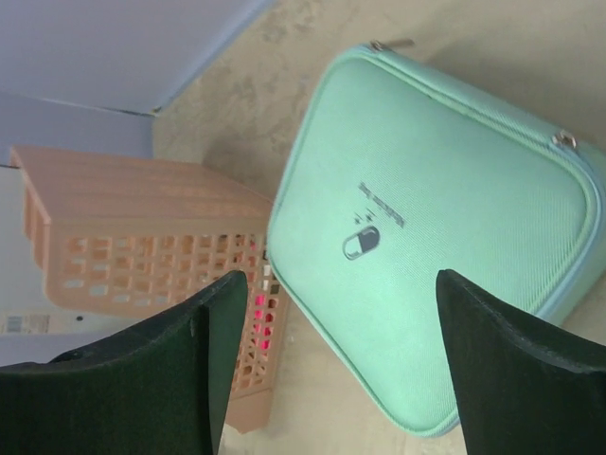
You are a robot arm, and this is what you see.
Q1. Camera-to-spot at pixel (321, 170) range?
(a) 2 inches
(b) 8 inches
(c) 14 inches
(d) 4 inches
A1. c

Q2. Camera-to-spot at pixel (405, 105) range?
(a) 17 inches
(b) 11 inches
A2. b

Q3. Camera-to-spot at pixel (325, 355) range?
(a) 14 inches
(b) 20 inches
A3. b

Q4. Camera-to-spot at pixel (382, 144) range?
(a) 12 inches
(b) 3 inches
(c) 7 inches
(d) 4 inches
A4. a

Q5. Camera-to-spot at pixel (347, 136) range?
(a) 13 inches
(b) 9 inches
A5. a

Q6. Camera-to-spot at pixel (219, 173) range?
(a) 28 inches
(b) 15 inches
(c) 9 inches
A6. a

Q7. how far away is the spot at pixel (533, 409) from the camera in this shot
Round it.
A7. 3 inches

